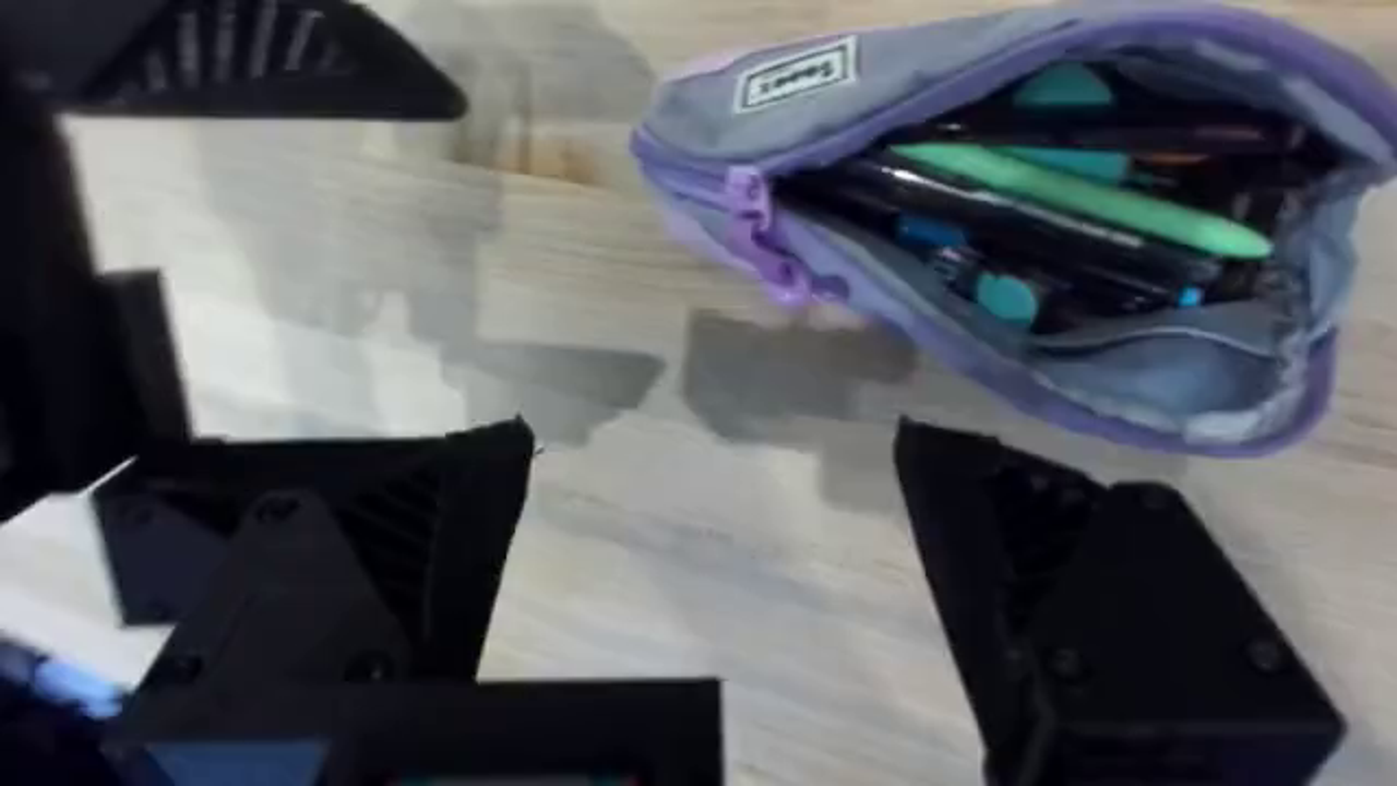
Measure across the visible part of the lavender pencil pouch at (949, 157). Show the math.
Physical size ≈ 20.7 cm
Edges: (676, 77), (1352, 276)
Size in pixels = √((1352 - 676)² + (276 - 77)²) = 705 px
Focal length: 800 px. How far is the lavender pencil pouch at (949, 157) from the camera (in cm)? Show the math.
Distance from the camera = focal length · physical size / size in pixels = 800 · 20.7 / 705 = 23.5 cm
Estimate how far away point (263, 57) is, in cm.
18.7
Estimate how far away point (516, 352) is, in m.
0.365
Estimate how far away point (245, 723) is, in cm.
10.0
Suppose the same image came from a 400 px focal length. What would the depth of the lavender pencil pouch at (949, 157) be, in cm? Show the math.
Distance from the camera = focal length · physical size / size in pixels = 400 · 20.7 / 705 = 11.7 cm
